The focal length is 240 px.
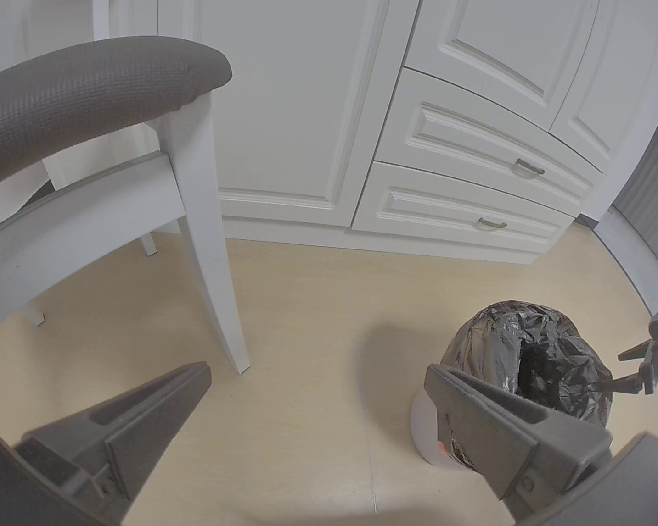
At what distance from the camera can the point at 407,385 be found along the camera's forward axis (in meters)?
0.428

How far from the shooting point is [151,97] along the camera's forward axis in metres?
0.059

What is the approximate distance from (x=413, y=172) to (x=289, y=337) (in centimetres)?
42.3

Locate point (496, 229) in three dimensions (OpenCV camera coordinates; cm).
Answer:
(49.5, -9.4, 61.4)

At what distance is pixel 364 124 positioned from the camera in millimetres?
385

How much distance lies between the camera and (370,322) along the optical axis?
1.676ft

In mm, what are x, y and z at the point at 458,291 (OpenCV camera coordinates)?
(364, 83, 622)

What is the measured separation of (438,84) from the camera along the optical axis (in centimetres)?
32.8

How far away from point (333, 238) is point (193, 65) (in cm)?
54.7

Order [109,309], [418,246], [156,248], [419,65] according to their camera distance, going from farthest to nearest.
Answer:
1. [418,246]
2. [156,248]
3. [109,309]
4. [419,65]

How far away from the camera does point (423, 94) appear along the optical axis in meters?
0.344

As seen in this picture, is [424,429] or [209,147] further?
[424,429]

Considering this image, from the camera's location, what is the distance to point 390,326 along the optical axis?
513mm

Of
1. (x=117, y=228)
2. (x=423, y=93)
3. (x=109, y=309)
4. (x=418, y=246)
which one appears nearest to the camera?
(x=117, y=228)

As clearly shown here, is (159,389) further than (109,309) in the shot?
No

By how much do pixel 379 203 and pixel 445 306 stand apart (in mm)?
314

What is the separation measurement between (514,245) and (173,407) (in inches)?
36.01

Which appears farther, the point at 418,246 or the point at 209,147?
the point at 418,246

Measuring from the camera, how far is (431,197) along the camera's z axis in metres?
0.522

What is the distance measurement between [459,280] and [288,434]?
23.40 inches

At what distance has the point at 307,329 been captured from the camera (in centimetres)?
47.1

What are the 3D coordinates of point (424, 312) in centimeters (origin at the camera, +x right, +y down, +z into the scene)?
(23.2, 12.0, 55.5)

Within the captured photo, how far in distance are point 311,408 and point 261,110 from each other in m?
0.520
